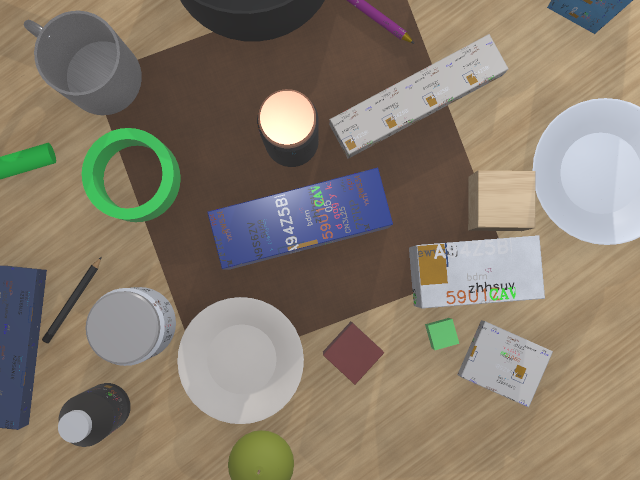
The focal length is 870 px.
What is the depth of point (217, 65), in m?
1.00
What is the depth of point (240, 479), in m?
0.92
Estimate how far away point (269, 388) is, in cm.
97.3
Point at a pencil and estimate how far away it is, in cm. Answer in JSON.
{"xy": [71, 302], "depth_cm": 97.6}
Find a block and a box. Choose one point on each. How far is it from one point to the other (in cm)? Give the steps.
Block: at (501, 200), depth ≈ 92.8 cm
Box: at (300, 219), depth ≈ 91.7 cm
Difference across the image ≈ 21.6 cm
Depth difference = 92.8 - 91.7 = 1.1 cm
Straight-line distance = √(difference across the image² + depth difference²) = √(21.6² + 1.1²) = 21.6 cm
